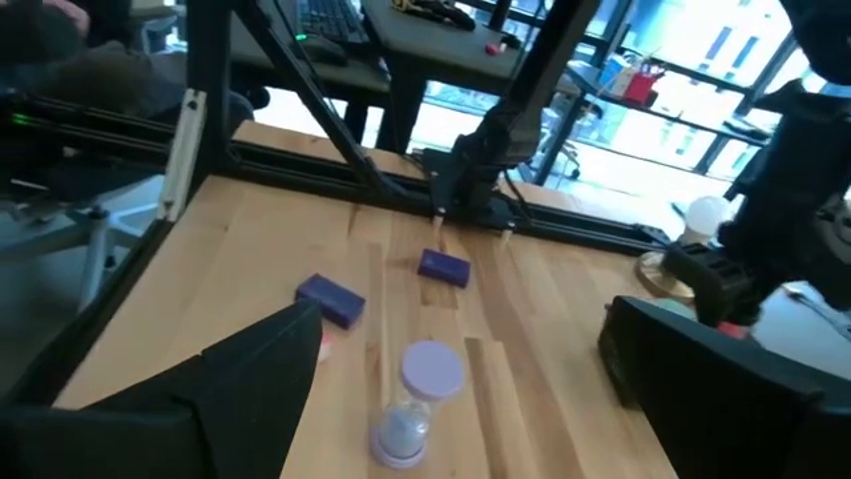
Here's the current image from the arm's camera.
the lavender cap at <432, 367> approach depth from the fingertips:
14.3 cm
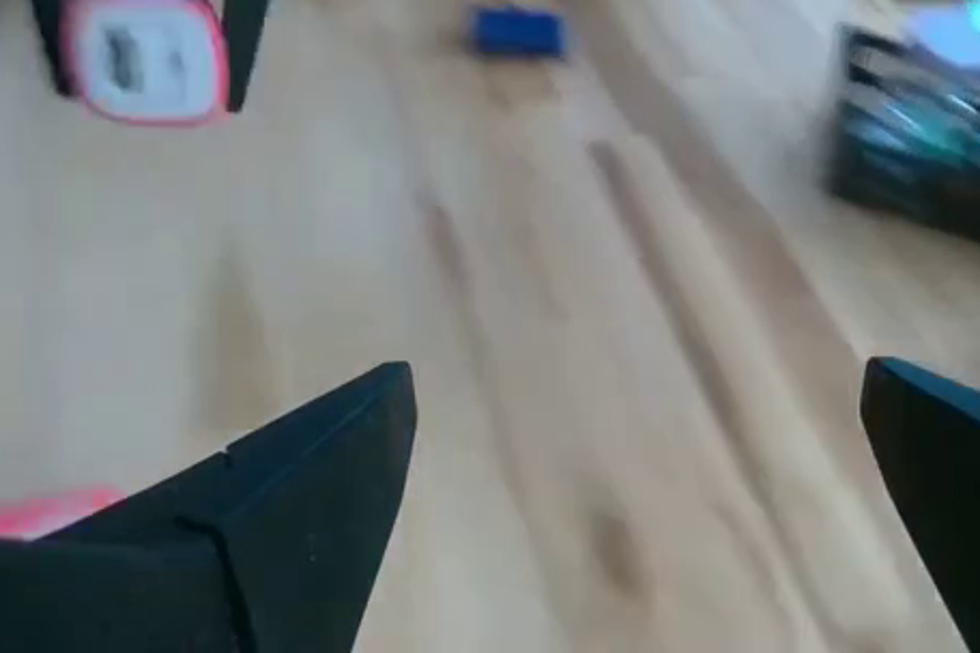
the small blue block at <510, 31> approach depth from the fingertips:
37.0 cm
